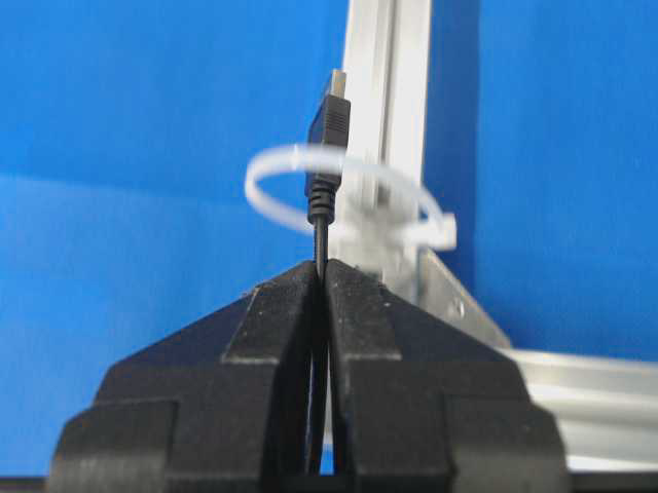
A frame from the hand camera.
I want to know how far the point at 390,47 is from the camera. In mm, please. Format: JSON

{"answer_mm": 236}

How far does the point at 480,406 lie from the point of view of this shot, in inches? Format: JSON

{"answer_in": 2.9}

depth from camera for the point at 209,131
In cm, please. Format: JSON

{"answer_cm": 25.3}

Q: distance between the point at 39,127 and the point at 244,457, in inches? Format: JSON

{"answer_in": 8.9}

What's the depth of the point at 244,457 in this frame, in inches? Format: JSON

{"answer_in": 2.5}

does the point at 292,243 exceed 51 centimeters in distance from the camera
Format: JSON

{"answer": false}

